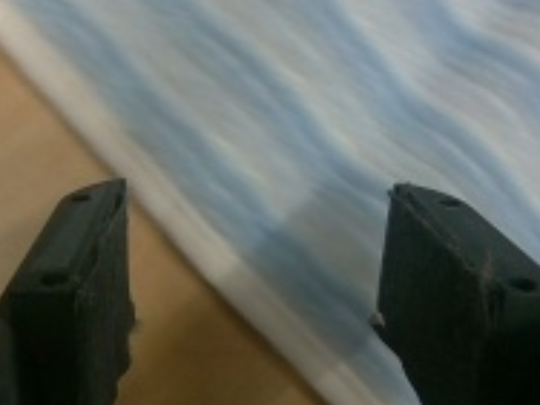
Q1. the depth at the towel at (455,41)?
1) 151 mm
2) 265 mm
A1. 1) 151 mm

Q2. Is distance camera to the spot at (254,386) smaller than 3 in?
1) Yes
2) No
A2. 2) No

